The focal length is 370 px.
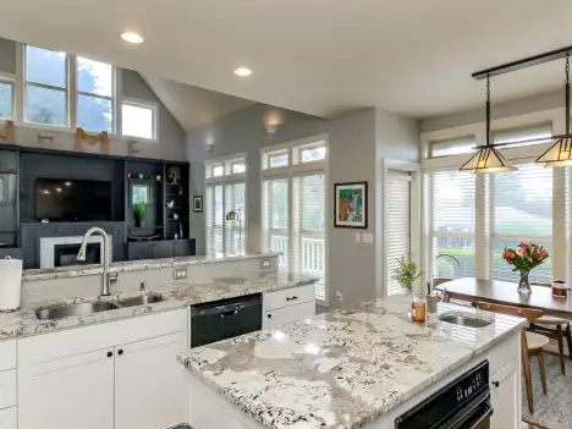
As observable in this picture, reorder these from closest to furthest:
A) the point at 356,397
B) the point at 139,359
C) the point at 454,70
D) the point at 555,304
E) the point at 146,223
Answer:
the point at 356,397
the point at 139,359
the point at 555,304
the point at 454,70
the point at 146,223

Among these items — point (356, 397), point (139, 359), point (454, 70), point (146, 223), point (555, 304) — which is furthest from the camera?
point (146, 223)

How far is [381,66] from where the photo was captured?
3426 millimetres

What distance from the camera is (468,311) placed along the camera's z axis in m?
2.13

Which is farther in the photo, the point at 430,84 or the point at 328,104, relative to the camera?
the point at 328,104

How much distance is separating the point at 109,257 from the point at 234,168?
15.1 ft

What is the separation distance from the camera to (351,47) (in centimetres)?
303

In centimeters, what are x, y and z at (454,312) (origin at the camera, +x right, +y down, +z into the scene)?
(98, 57, 210)

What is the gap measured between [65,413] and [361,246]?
11.7ft

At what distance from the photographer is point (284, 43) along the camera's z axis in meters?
3.01

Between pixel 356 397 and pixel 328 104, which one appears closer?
pixel 356 397

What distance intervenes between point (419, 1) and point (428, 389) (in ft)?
7.37

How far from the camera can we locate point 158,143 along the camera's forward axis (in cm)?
854

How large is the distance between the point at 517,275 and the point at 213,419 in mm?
4160

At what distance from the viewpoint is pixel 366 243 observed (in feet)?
15.6

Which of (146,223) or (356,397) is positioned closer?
(356,397)

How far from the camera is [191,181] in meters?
8.57

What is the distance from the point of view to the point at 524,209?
4.17 metres

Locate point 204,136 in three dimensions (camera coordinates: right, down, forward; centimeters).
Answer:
(-167, -162, 799)

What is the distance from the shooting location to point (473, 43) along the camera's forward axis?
288 centimetres

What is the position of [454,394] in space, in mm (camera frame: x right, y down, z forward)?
(639, 681, 1360)

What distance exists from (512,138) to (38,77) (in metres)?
8.06

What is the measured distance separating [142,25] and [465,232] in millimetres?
4199
